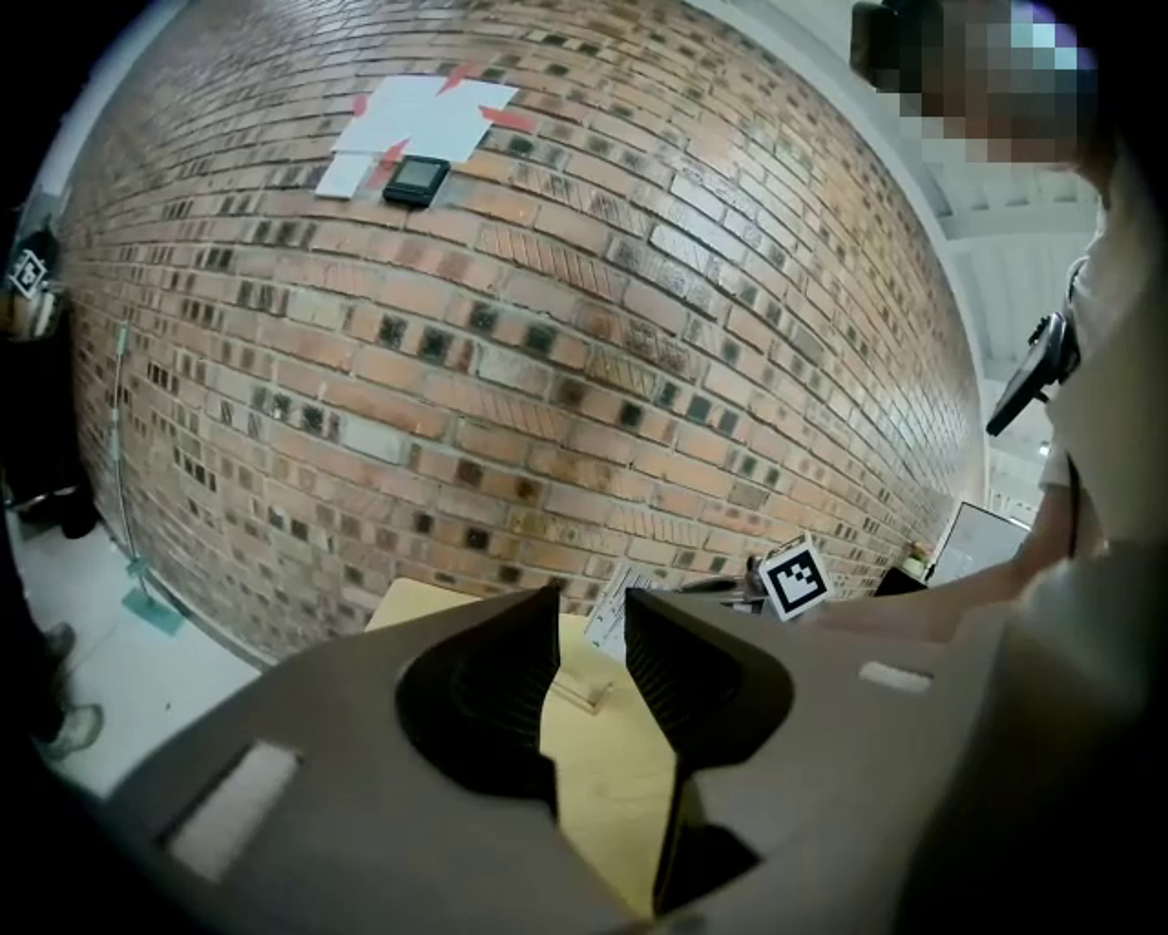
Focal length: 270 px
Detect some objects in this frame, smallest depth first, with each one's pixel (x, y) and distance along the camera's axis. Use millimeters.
- black-and-white marker tag: [794, 579], 234 mm
- white paper card: [604, 629], 355 mm

